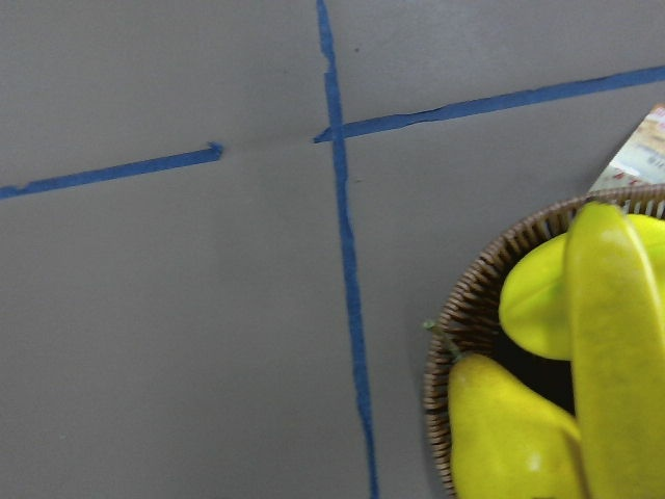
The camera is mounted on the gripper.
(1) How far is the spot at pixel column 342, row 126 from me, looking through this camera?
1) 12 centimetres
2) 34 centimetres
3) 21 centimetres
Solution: 2) 34 centimetres
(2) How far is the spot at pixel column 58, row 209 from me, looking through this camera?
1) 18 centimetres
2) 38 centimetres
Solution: 2) 38 centimetres
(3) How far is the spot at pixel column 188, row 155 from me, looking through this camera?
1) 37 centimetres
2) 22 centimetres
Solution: 1) 37 centimetres
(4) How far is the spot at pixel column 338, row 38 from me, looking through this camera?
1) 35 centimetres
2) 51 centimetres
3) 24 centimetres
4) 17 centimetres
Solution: 1) 35 centimetres
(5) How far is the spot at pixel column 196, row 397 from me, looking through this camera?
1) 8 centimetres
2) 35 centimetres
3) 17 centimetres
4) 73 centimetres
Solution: 2) 35 centimetres
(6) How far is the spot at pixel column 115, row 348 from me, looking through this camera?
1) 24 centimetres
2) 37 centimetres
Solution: 2) 37 centimetres
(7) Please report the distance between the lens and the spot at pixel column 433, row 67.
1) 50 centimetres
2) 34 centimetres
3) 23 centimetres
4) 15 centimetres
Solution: 2) 34 centimetres
